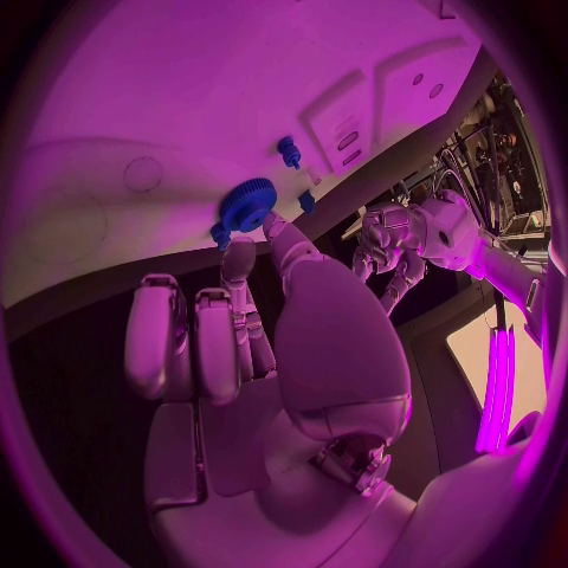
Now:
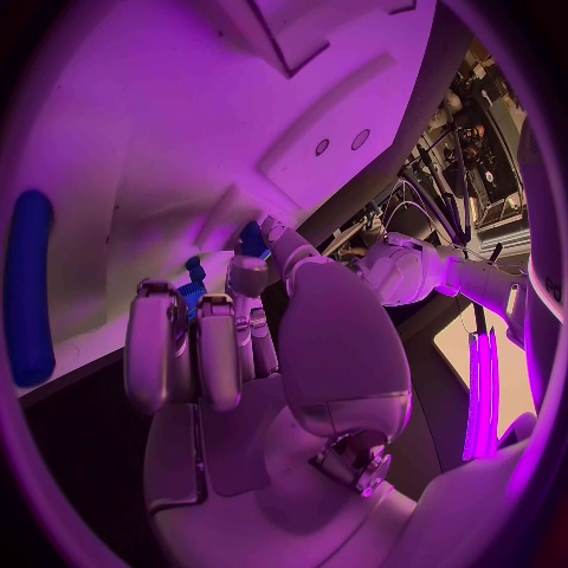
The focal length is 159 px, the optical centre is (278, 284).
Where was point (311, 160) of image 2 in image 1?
[407, 86]
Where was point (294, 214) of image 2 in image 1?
[369, 143]
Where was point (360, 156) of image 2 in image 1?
[427, 109]
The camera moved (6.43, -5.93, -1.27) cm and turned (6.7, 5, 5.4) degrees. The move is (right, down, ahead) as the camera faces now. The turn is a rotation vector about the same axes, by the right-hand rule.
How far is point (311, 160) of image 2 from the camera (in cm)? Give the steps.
In image 1: (407, 86)
Lens distortion: too large to triangulate
Depth by eye ~ 10.2 cm
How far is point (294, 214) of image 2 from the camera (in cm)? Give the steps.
In image 1: (369, 143)
Lens distortion: too large to triangulate
Depth by eye ~ 17.9 cm
